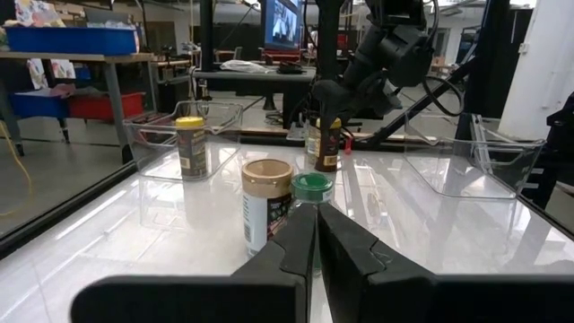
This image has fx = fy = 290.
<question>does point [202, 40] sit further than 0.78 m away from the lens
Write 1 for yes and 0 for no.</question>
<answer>1</answer>
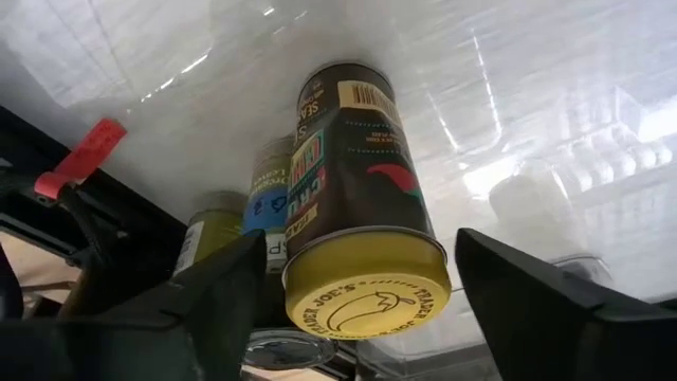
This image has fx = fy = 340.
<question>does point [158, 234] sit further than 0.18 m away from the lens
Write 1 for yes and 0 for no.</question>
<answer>1</answer>
